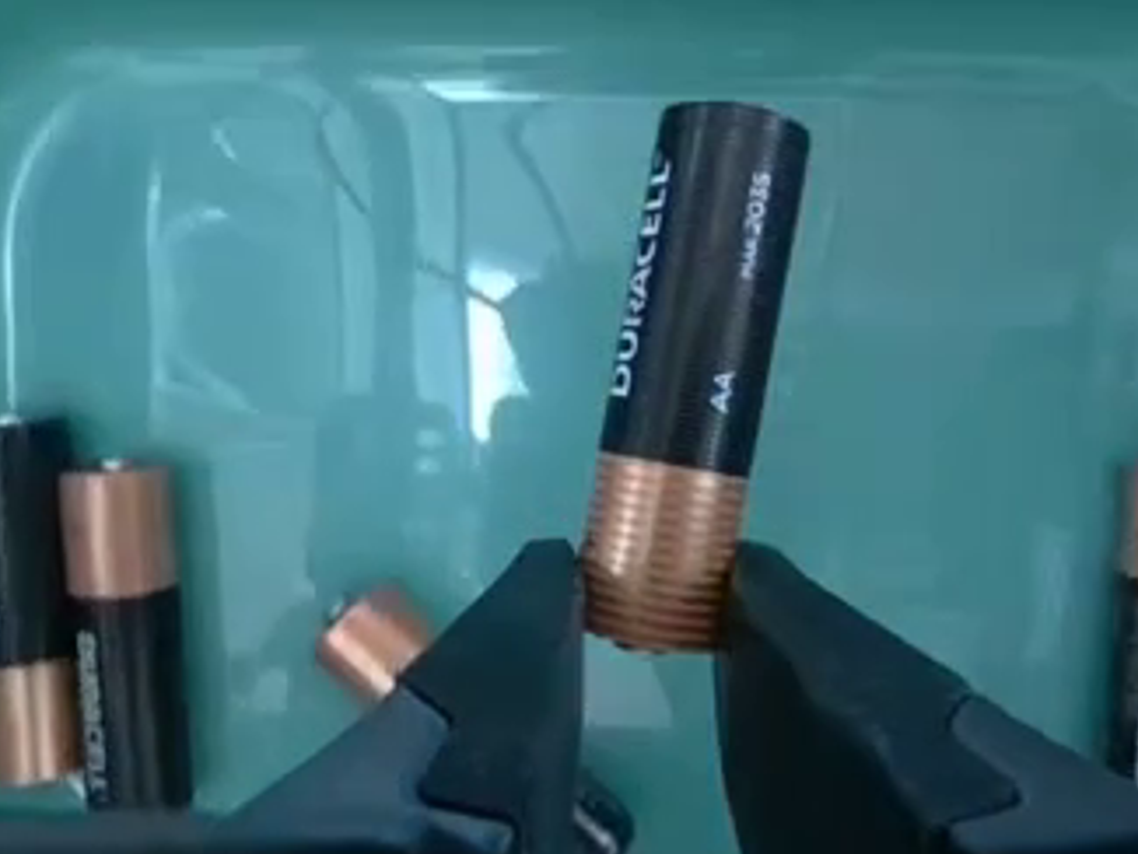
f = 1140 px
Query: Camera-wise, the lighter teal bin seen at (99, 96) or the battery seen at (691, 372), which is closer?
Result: battery
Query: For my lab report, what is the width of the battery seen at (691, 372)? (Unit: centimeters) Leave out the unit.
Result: 1.3
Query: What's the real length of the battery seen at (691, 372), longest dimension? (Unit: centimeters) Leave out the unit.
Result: 4.8
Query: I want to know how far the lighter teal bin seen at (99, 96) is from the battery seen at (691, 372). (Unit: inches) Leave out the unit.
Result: 3.7
